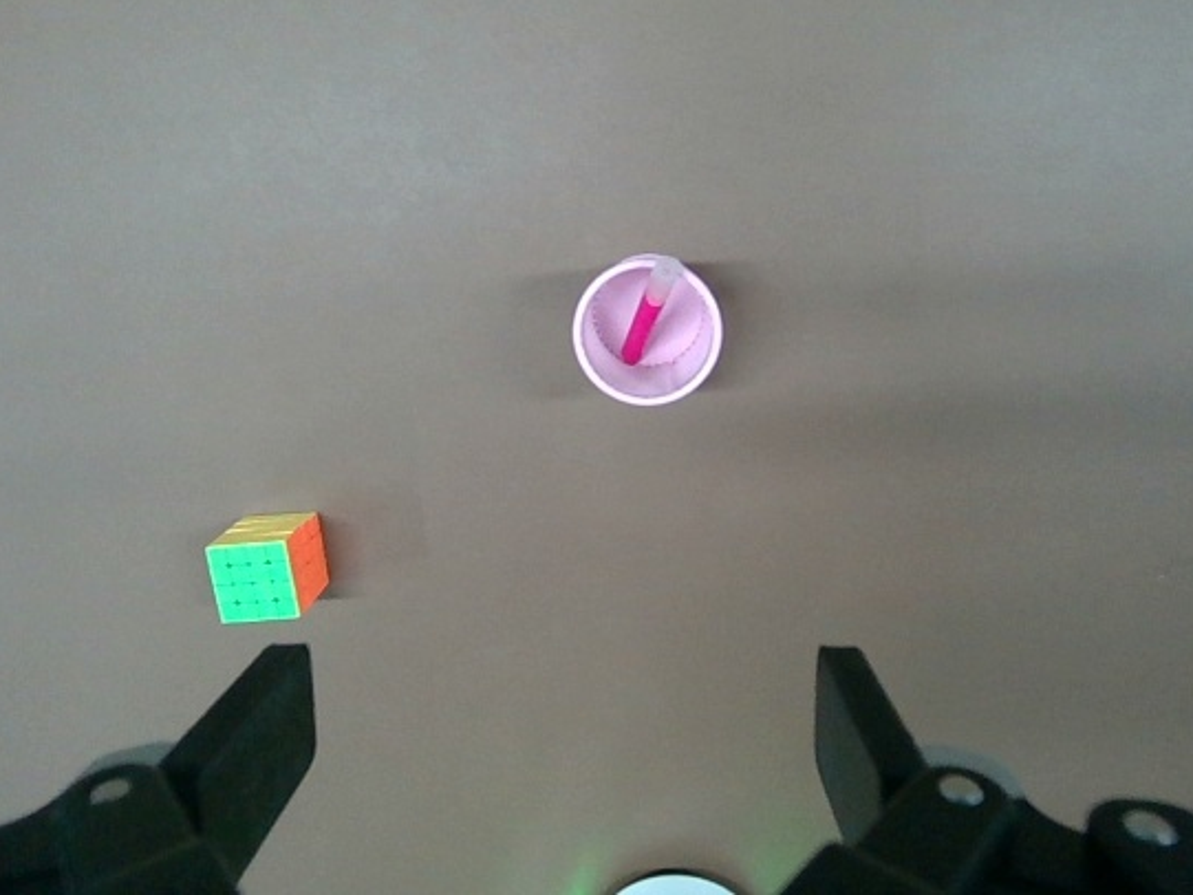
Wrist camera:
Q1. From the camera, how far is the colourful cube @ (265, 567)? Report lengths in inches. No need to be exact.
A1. The colourful cube @ (265, 567) sits about 24 inches away.

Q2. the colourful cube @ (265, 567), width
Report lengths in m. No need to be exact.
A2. 0.08 metres, roughly.

